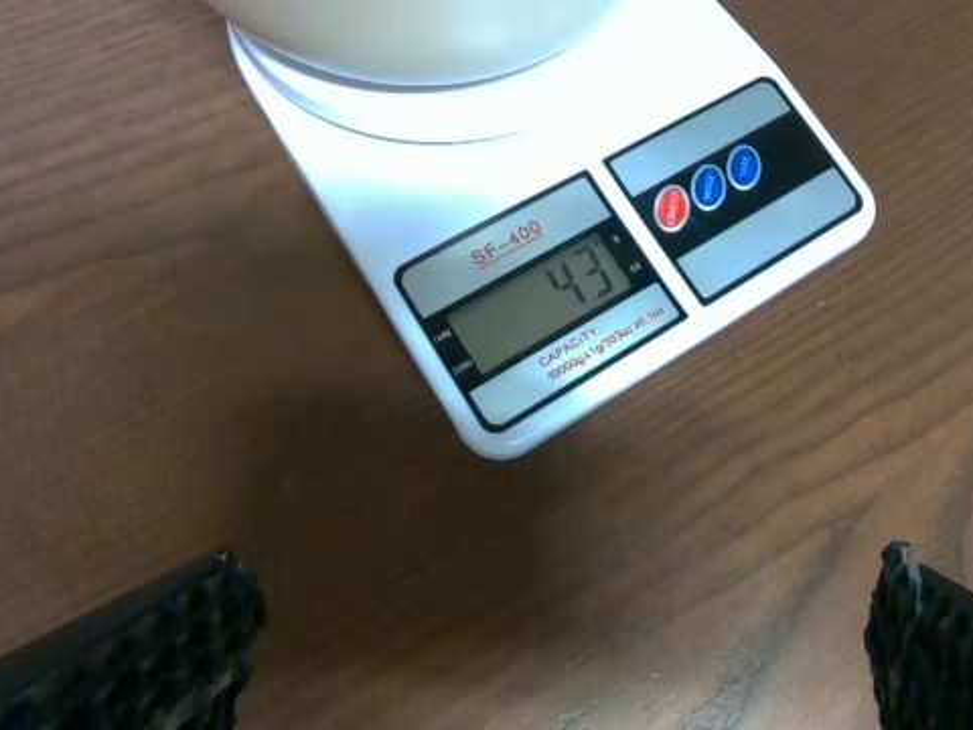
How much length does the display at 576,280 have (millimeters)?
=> 51 mm
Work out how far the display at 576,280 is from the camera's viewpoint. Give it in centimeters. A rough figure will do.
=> 19 cm
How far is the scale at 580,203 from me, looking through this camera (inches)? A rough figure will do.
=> 8 in
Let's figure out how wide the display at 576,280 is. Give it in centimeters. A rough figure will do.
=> 2 cm
